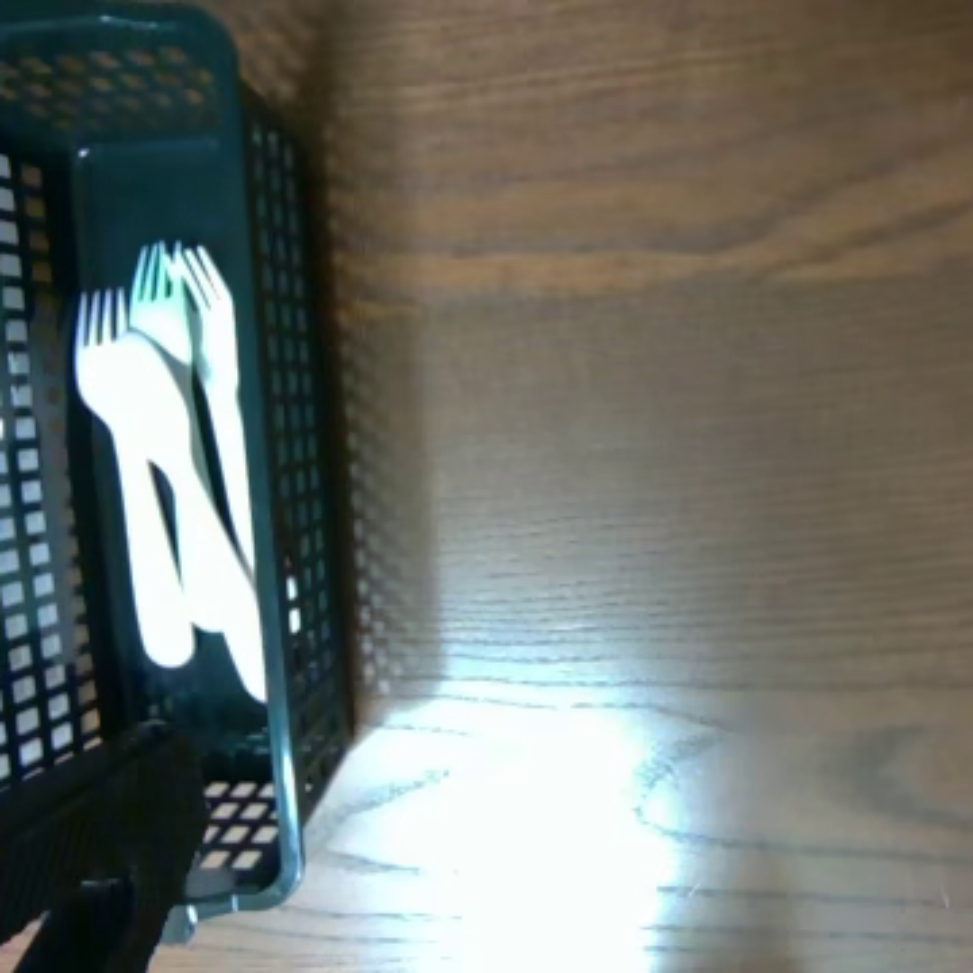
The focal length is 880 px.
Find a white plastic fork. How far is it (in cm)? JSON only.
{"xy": [160, 606], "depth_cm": 36.4}
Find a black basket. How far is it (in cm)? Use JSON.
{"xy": [68, 139], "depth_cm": 34.0}
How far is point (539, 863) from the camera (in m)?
0.37
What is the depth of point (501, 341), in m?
0.35
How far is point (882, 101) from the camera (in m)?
0.33
